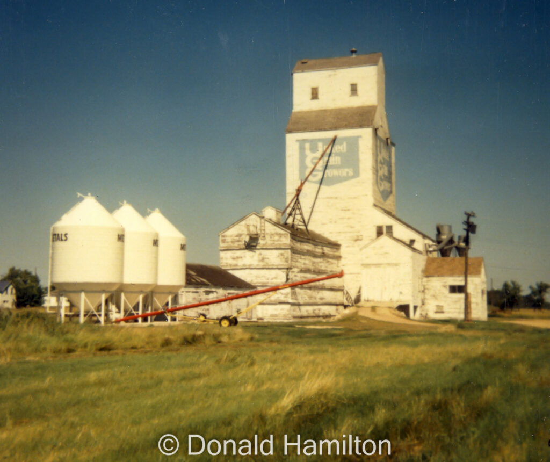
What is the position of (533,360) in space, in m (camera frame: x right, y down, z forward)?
(6.20, 3.11, 15.53)

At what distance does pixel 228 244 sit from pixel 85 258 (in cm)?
2344

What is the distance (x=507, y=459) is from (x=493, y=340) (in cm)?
1643

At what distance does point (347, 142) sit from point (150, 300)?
1163 inches

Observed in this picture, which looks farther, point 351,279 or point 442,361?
point 351,279

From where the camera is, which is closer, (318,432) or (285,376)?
(318,432)

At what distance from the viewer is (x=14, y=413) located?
9258mm

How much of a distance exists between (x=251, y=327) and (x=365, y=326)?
24.6 ft

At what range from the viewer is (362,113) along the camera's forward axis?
2288 inches

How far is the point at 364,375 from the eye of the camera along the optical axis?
43.1 ft

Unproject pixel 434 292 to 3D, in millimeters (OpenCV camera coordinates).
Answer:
(13527, 5224, 55031)

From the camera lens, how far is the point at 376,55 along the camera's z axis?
200ft

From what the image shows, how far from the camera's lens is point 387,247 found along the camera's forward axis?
5338 centimetres

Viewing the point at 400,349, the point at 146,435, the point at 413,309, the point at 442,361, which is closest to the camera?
the point at 146,435

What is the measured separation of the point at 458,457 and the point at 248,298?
133 feet

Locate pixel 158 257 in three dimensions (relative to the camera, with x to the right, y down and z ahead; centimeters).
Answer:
(-583, 133, 3231)

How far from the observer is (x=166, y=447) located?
743 cm

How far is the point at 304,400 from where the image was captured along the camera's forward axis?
9508 millimetres

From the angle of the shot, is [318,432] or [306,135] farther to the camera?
[306,135]

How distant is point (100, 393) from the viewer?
10.9 metres

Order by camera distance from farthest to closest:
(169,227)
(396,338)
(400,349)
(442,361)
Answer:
(169,227)
(396,338)
(400,349)
(442,361)

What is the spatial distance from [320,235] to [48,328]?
1502 inches

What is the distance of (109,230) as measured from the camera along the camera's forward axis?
28.5 m
